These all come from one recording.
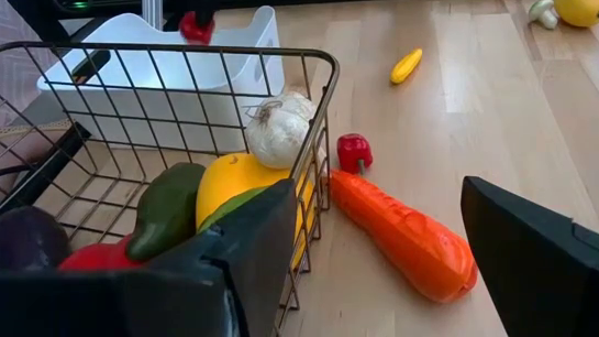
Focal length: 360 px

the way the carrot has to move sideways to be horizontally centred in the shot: left.
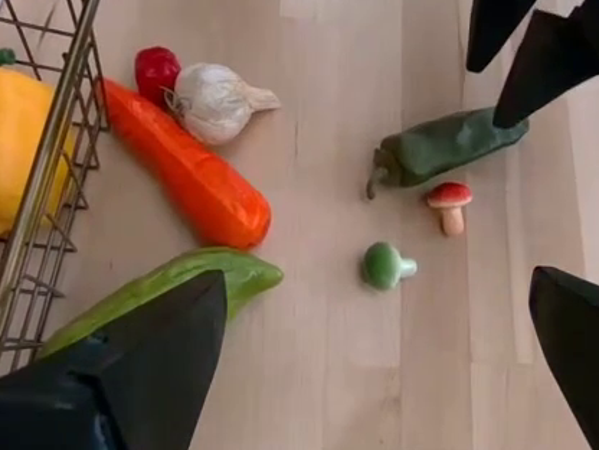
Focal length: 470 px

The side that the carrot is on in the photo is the left.
